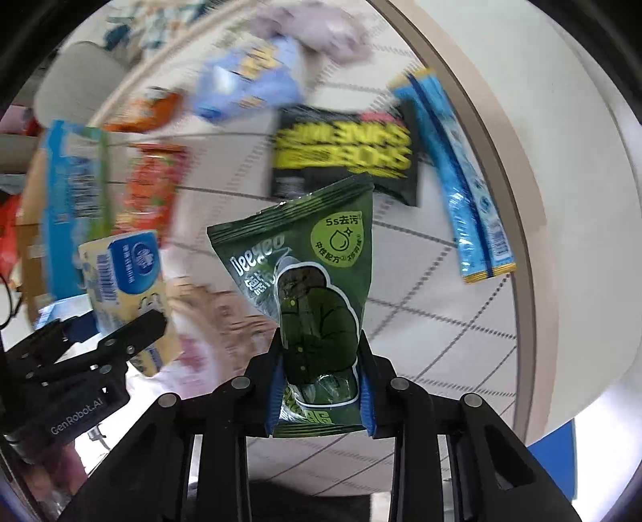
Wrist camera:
- Which one's nearer, the table seen at (462, 333) or pixel (174, 115)?
= table seen at (462, 333)
- Checking: how far is the green wipes pouch seen at (309, 277) from my camera right now, in mm? Leave out the unit.
= 90
- Estimate depth: pixel (469, 184). [mm] Leave out the unit.
= 126
- Camera distance of pixel (508, 344), in mm? Leave out the unit.
= 131
- Checking: how far is pixel (319, 346) from my camera right now, in mm? Leave out the unit.
= 90
- Give the depth of pixel (228, 101) relative to the camera. [mm] Leave out the unit.
= 140
